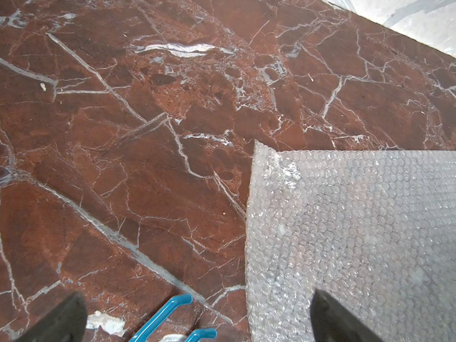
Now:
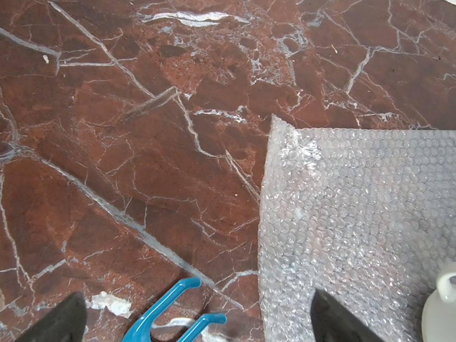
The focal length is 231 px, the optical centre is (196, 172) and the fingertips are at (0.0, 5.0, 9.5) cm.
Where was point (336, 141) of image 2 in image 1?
[313, 162]
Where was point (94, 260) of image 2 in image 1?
[88, 280]
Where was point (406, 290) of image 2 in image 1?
[381, 299]
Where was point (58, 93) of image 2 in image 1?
[55, 119]
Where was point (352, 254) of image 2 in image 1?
[332, 267]
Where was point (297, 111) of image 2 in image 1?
[279, 135]
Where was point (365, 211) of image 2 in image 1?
[342, 225]
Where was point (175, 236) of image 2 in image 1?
[167, 255]
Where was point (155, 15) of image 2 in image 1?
[147, 46]
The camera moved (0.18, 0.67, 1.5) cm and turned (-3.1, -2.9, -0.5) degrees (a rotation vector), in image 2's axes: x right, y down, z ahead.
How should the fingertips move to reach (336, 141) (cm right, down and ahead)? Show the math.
Same point in image 1: (313, 162)
Lens distortion: small
Without the rotation = (313, 162) rotated by (3.1, 2.9, 0.5) degrees = (329, 150)
Parallax in y = 150 - 141 = 9 px, too small to triangulate
Depth by eye ≈ 25.2 cm
Right of the camera ≈ 15.3 cm
Down from the camera ≈ -3.2 cm
Offset = (right, down, depth) - fingertips = (15.3, -3.2, 25.2) - (0.0, 5.0, 9.5) = (15.3, -8.2, 15.7) cm
Is that point where the fingertips would close? no
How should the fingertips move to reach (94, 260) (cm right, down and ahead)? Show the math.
Same point in image 1: (88, 280)
Lens distortion: small
Without the rotation = (88, 280) rotated by (3.1, 2.9, 0.5) degrees = (103, 262)
Parallax in x = 103 - 94 = 9 px, too small to triangulate
Depth by eye ≈ 18.6 cm
Right of the camera ≈ -8.2 cm
Down from the camera ≈ 6.6 cm
Offset = (right, down, depth) - fingertips = (-8.2, 6.6, 18.6) - (0.0, 5.0, 9.5) = (-8.2, 1.6, 9.1) cm
Is that point where the fingertips would close? no
